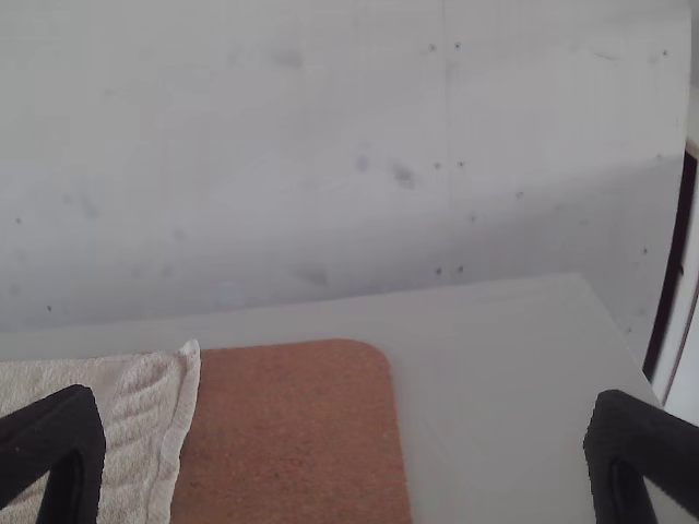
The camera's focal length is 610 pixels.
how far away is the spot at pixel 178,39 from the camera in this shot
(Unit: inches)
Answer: Approximately 26.3 in
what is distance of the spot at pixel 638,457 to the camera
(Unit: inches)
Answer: Approximately 3.1 in
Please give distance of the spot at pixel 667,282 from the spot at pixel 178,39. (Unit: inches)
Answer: Approximately 35.7 in
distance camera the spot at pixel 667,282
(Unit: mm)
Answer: Approximately 976 mm
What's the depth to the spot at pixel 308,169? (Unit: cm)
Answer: Approximately 77.8 cm
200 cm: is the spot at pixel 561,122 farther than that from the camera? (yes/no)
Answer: No
